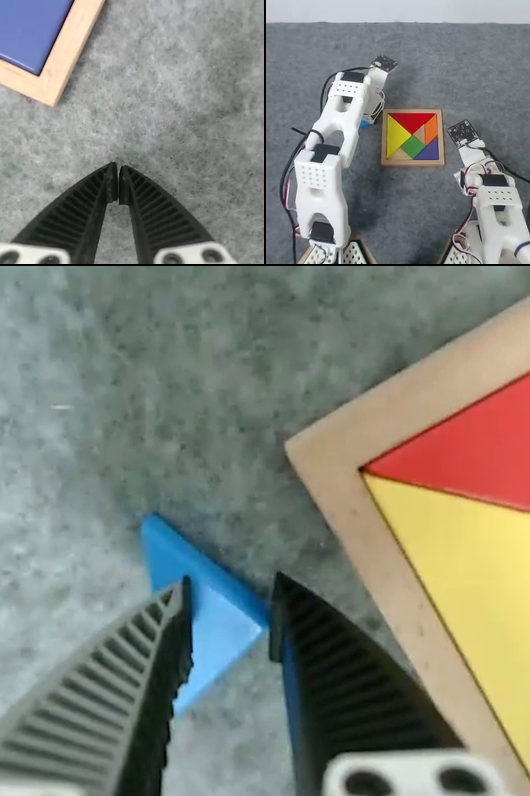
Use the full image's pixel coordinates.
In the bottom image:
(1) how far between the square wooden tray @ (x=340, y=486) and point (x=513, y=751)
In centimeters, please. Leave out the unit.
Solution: 7.0
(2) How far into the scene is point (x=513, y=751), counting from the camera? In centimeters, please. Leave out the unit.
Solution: 12.6
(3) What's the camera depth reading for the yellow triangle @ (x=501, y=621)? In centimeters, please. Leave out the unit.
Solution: 11.2
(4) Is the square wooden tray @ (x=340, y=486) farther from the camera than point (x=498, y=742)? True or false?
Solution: False.
